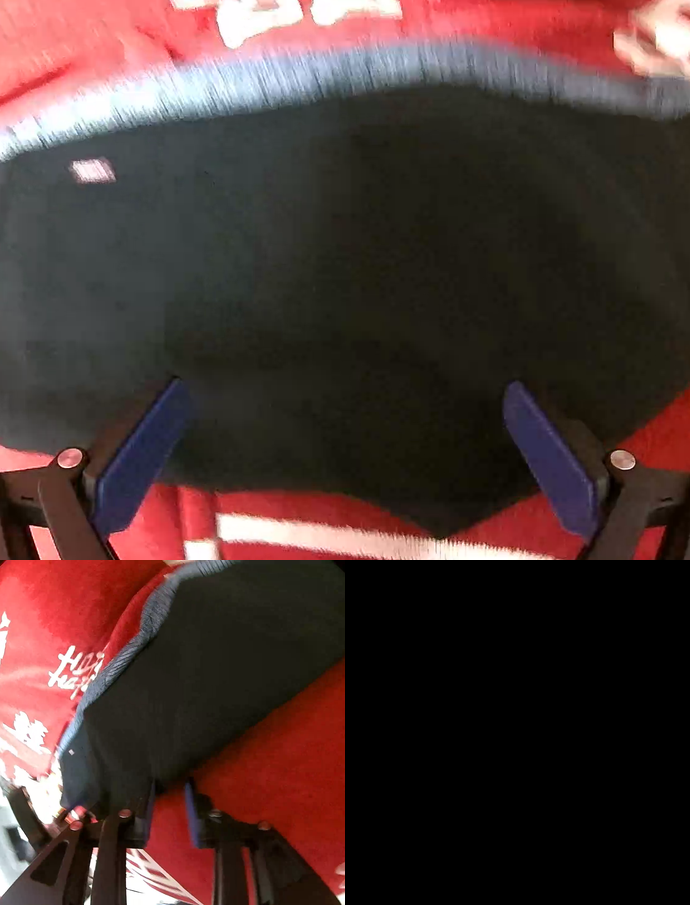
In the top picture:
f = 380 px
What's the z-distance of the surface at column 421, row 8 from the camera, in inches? Maybe 7.6 in.
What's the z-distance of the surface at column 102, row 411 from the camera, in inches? Maybe 4.7 in.
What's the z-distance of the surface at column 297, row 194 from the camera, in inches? Maybe 5.8 in.
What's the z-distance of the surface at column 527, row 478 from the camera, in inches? Maybe 4.7 in.
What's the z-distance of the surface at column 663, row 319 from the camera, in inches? Maybe 5.4 in.
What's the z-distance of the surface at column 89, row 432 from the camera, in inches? Maybe 4.5 in.
